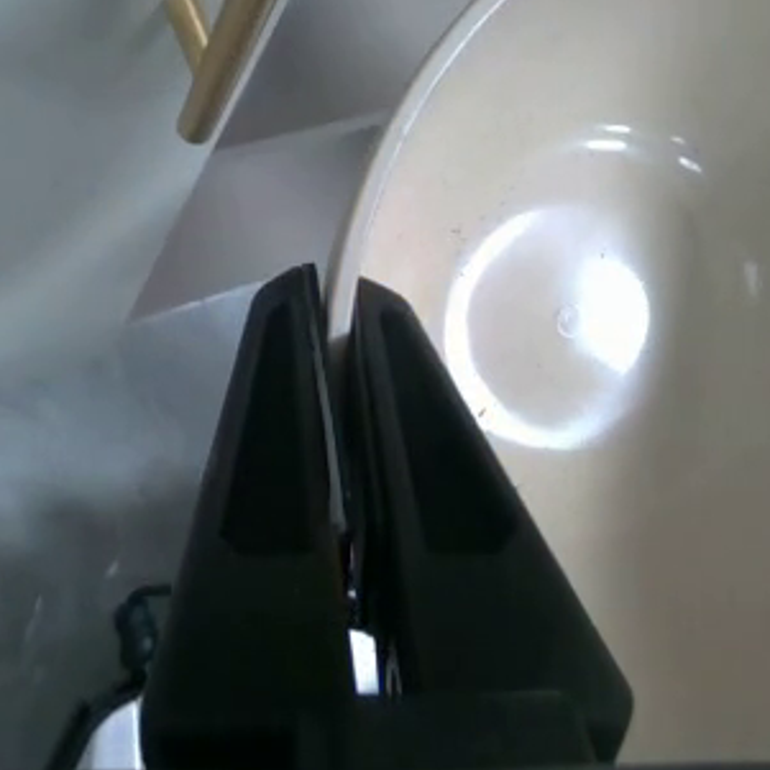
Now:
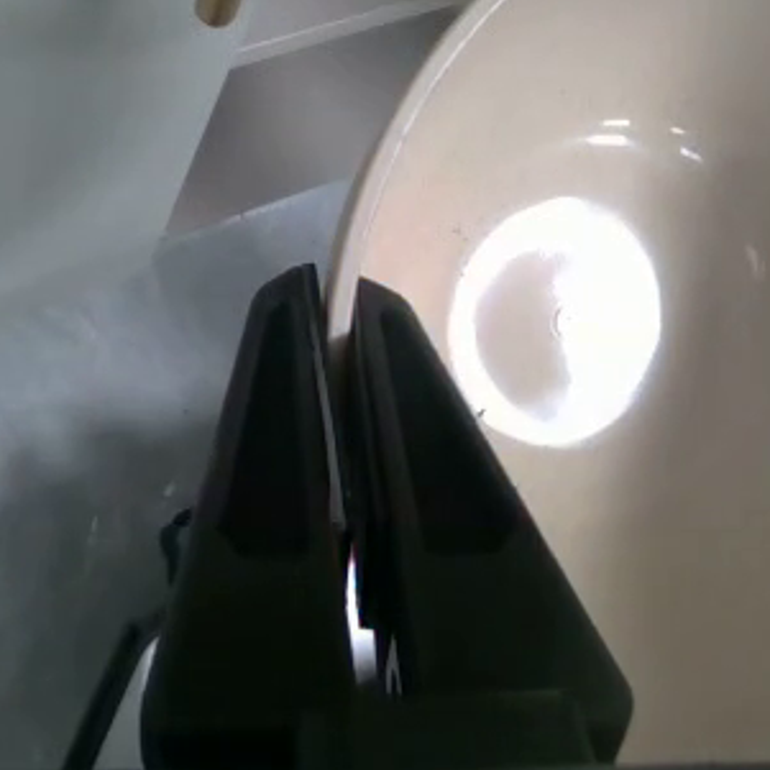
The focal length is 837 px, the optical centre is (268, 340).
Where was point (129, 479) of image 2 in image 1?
[82, 557]
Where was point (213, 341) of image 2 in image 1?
[171, 421]
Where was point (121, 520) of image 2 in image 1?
[72, 599]
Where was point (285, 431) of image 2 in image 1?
on the gripper
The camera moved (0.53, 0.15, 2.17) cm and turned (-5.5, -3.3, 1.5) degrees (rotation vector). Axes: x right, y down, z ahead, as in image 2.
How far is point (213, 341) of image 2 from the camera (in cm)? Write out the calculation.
In image 1: (171, 421)
Lens distortion: small
Corrected for the turn = (171, 421) rotated by (5.5, 3.3, -1.5) degrees = (221, 342)
Shift in x = 221 - 213 = 8 px, too small to triangulate
Depth by eye ≈ 75.6 cm
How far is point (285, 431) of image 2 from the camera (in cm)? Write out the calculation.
In image 1: it moves with the camera, so can't triangulate
Depth by eye ≈ 8.9 cm
